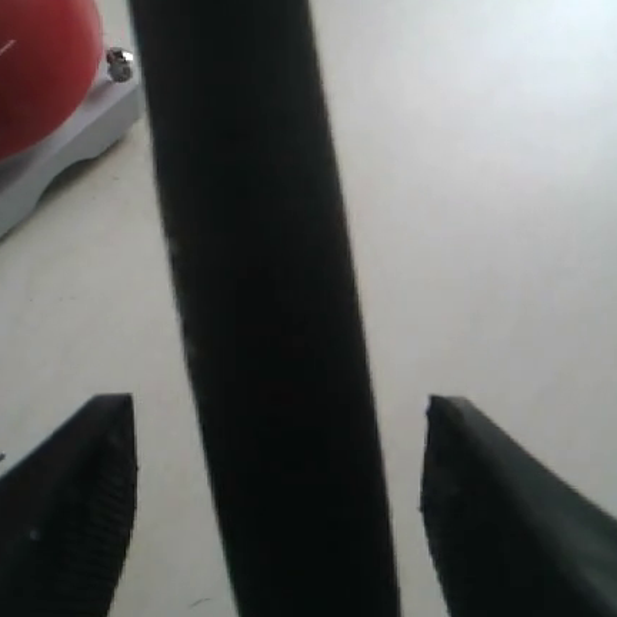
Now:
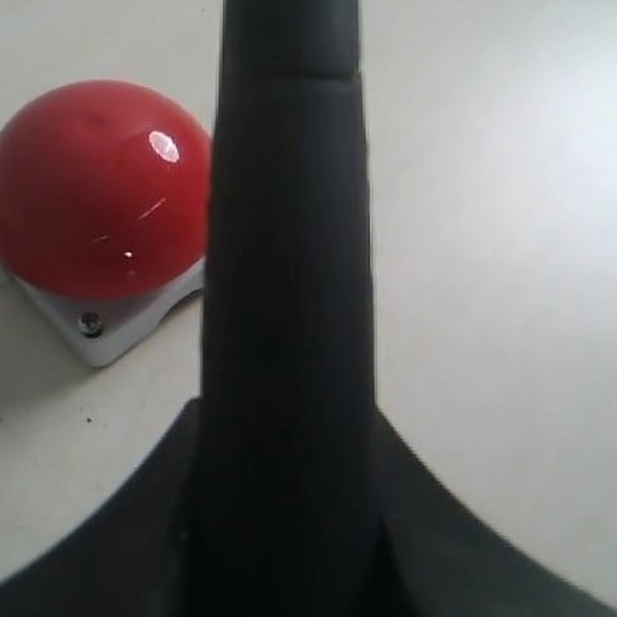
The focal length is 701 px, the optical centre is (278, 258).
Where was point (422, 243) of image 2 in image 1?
[347, 96]
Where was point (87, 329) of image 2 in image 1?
out of view
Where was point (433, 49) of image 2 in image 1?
out of view
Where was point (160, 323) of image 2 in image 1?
[39, 203]
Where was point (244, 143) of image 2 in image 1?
moved
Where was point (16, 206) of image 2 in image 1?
out of view
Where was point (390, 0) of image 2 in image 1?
out of view
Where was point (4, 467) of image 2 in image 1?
out of view
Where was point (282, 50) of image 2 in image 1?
moved
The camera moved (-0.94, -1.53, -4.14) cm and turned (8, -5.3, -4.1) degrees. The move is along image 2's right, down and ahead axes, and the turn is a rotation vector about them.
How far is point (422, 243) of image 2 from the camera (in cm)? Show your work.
Same point in image 1: (347, 96)
Lens distortion: small
Corrected for the turn = (347, 96) rotated by (-8, 5.3, 4.1) degrees = (419, 203)
Parallax in y = 203 - 243 = -40 px
Pixels from centre = 203 - 258 = -55 px
Depth = (focal length * move down - pixels from centre * move ahead) / parallax = (701 * (-1.53) - (-55) * (-4.14)) / (-40) = (-1072.53 - 227.7) / (-40) = -1300.23 / (-40) = 32.5 cm
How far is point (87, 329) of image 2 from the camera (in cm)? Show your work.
Same point in image 1: out of view, so can't triangulate
Depth ≈ 25.0 cm
